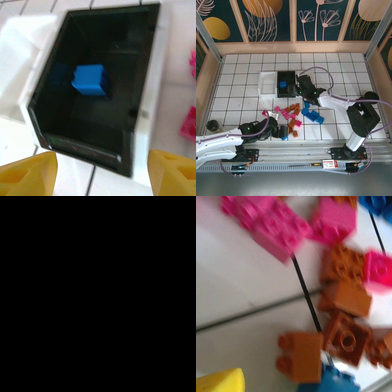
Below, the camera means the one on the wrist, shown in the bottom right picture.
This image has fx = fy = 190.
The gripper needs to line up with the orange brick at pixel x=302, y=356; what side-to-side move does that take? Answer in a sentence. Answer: It comes to 0.009 m to the left.
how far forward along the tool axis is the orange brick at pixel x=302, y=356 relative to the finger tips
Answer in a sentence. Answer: That'd be 0.022 m.
